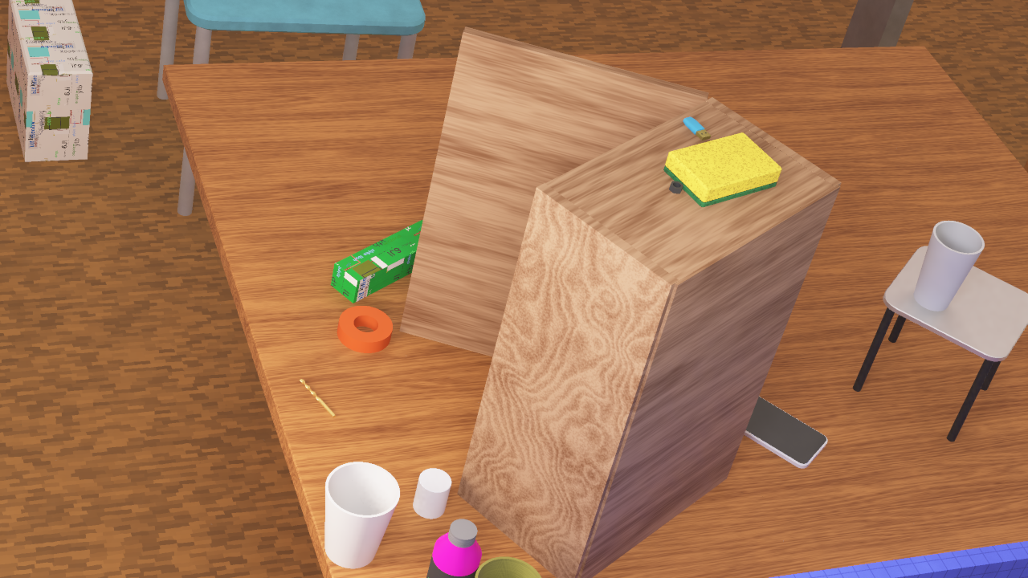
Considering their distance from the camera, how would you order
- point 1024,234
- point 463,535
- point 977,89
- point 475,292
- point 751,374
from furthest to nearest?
point 977,89, point 1024,234, point 475,292, point 751,374, point 463,535

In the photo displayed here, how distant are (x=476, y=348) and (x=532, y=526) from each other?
33.5cm

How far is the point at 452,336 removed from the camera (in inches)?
94.81

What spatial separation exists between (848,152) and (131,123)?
1.569m

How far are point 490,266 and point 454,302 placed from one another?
0.080m

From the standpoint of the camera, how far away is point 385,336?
7.813 ft

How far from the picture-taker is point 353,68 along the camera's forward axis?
2.854 m

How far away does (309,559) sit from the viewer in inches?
119.47

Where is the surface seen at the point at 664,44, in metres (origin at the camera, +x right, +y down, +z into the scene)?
(0.357, -0.580, 4.445)

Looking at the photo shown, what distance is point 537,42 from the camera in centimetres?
434.4

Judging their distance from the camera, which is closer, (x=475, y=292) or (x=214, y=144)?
(x=475, y=292)

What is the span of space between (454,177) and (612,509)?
45.2cm

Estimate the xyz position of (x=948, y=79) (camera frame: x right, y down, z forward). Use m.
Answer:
(0.738, -0.356, 3.179)

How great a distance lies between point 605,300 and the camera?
1.924m

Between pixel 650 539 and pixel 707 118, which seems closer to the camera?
pixel 707 118

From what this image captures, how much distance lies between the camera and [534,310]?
200.5 cm

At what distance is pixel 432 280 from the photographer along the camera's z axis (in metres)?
2.357
